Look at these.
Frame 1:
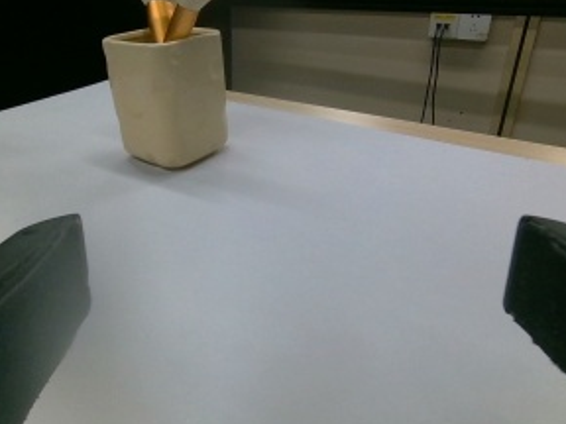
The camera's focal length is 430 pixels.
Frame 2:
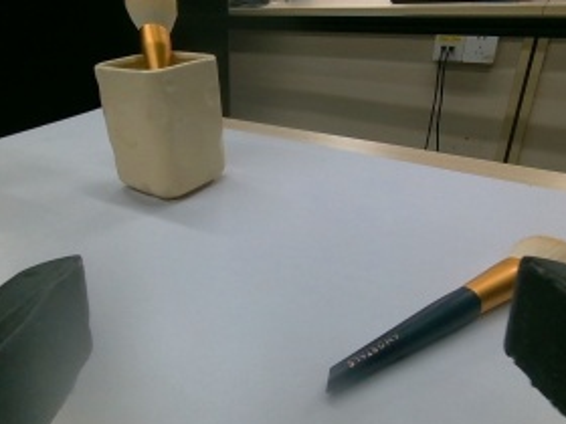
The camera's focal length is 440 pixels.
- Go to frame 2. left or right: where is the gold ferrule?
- right
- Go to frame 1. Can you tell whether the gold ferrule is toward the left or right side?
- left
